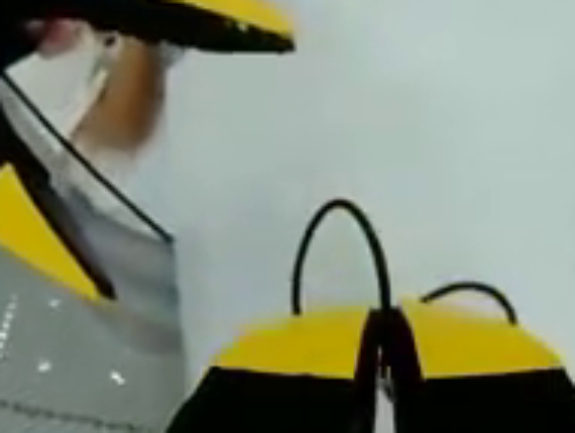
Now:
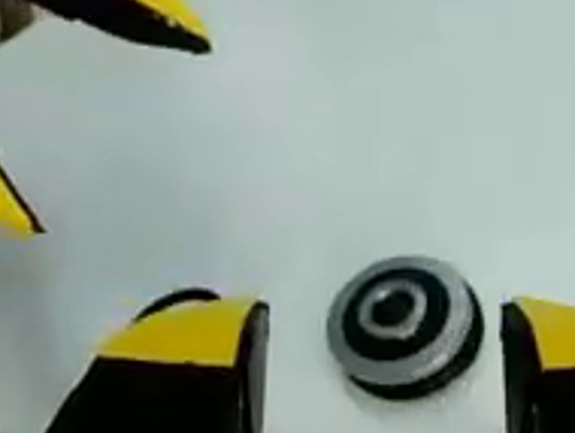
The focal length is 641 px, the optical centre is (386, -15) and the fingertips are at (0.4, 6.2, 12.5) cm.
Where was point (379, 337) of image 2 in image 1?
out of view
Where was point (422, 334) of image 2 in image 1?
out of view
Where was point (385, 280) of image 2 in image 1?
out of view
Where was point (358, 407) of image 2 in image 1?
out of view
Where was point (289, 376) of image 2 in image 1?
out of view
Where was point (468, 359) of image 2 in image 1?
out of view
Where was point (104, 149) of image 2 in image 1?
[304, 154]
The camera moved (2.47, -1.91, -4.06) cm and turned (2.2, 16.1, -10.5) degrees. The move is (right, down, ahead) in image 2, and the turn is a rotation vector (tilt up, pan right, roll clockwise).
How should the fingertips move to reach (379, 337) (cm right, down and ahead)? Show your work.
Same point in image 1: out of view, so can't triangulate
Depth by eye ~ 15.5 cm
Right of the camera ~ -0.2 cm
Down from the camera ~ 9.5 cm
From the fingertips = (right, down, depth) - fingertips = (-0.2, 9.5, 15.5) - (0.4, 6.2, 12.5) = (-0.6, 3.3, 3.0) cm
Between the fingers? no
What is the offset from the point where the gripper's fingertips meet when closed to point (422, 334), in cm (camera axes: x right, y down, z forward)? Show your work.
Same point in image 1: out of view, so can't triangulate
Depth by eye ~ 15.3 cm
Right of the camera ~ 1.0 cm
Down from the camera ~ 9.3 cm
From the fingertips = (right, down, depth) - fingertips = (1.0, 9.3, 15.3) - (0.4, 6.2, 12.5) = (0.6, 3.1, 2.8) cm
Between the fingers? no
